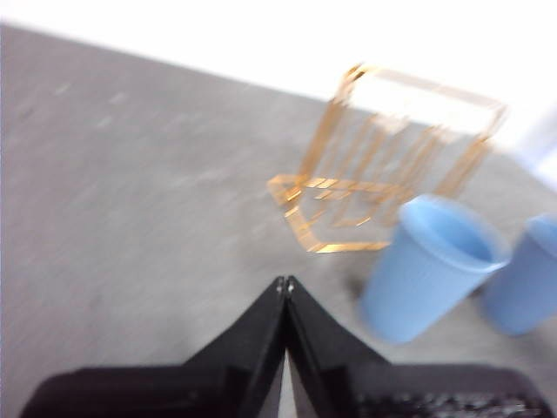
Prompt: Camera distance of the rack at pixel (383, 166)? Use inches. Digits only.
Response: 25.5

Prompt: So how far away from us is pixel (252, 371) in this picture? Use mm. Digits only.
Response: 77

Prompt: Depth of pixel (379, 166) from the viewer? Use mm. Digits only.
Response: 641

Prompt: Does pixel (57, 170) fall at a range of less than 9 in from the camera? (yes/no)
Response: no

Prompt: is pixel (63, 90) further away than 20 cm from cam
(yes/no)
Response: yes

